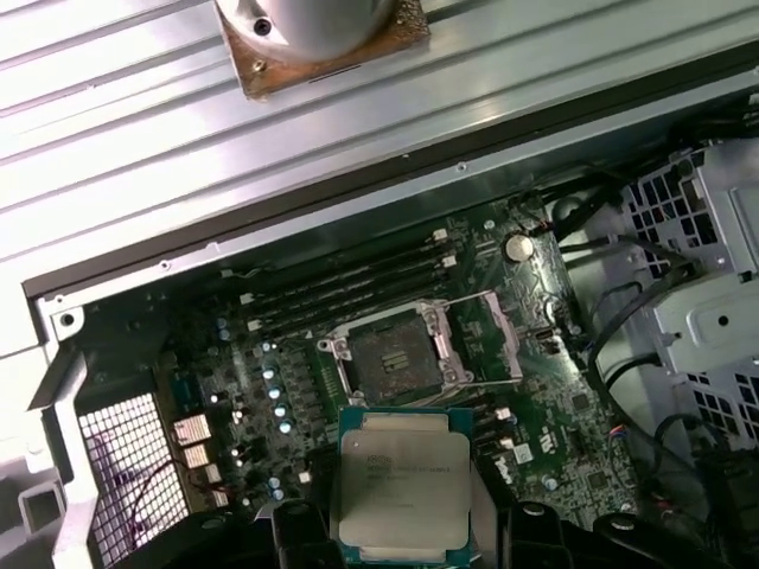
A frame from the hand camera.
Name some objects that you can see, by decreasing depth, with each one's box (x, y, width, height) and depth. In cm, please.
copper base heatsink: [217, 0, 212, 101]; 37.4 cm
green computer motherboard: [170, 196, 464, 332]; 35.1 cm

